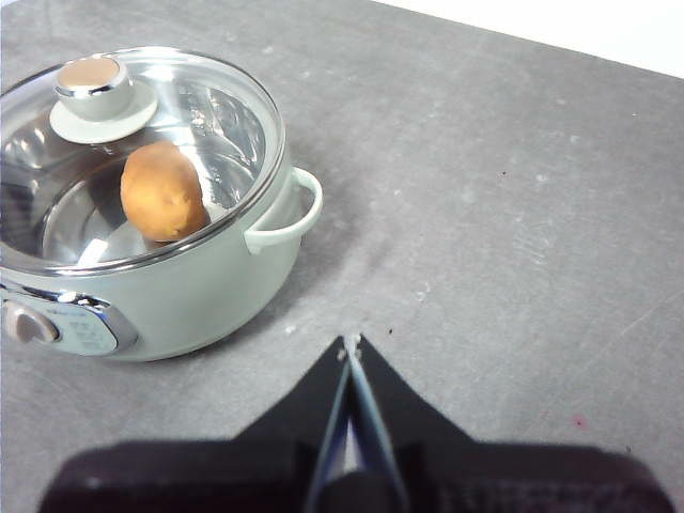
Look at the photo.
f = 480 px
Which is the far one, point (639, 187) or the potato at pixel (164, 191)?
Farther: point (639, 187)

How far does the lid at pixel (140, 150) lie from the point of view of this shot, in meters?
Roughly 0.396 m.

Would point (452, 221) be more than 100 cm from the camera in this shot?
Nope

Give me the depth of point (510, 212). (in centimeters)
It's 49.6 cm away.

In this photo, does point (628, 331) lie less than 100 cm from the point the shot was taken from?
Yep

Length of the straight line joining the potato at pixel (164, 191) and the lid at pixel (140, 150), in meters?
My estimate is 0.052 m.

